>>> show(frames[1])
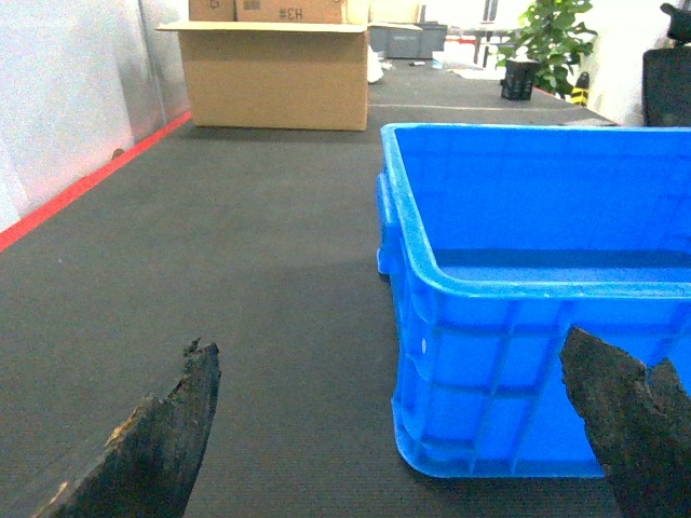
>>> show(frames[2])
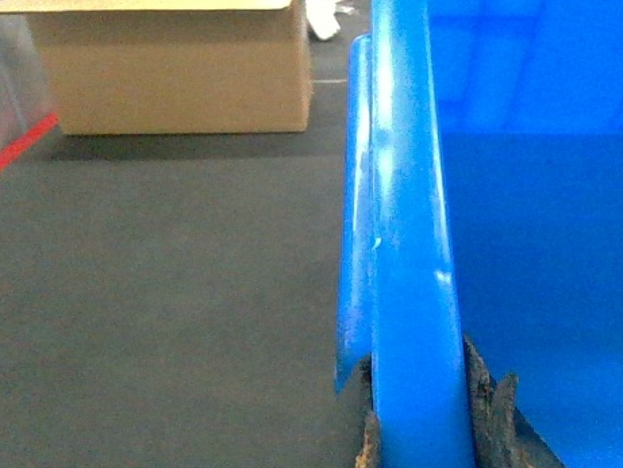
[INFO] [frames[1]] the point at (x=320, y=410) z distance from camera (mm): 358
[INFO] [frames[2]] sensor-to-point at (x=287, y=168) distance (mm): 918
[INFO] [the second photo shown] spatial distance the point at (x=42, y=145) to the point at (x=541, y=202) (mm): 989
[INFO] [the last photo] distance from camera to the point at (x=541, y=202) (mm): 288
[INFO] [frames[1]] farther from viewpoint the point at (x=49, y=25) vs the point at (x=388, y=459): point at (x=49, y=25)
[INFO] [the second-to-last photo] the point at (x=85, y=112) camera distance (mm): 849
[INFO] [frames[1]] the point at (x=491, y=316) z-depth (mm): 231
